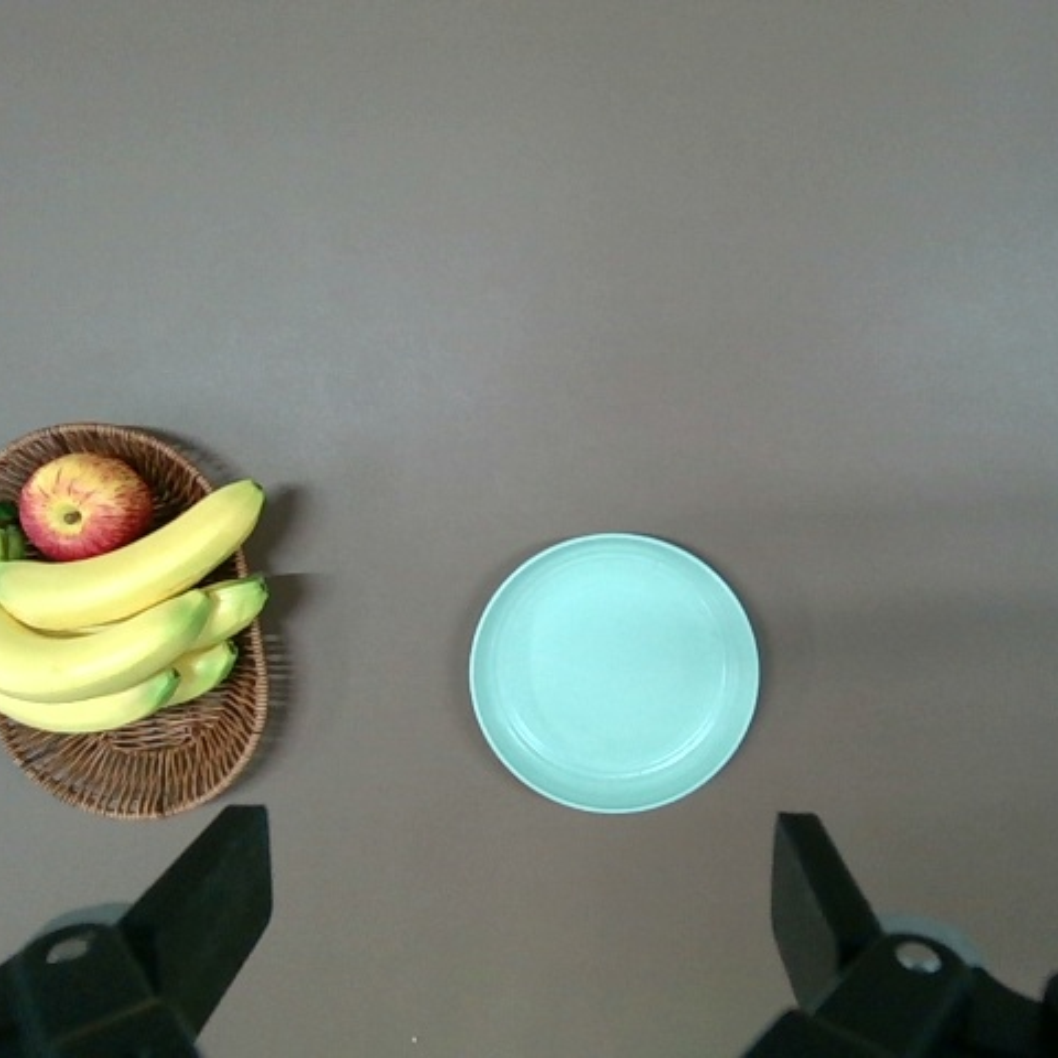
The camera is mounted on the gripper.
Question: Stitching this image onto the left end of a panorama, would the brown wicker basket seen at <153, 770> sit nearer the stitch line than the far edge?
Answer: no

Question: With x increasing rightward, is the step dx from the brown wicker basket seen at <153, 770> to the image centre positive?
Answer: yes

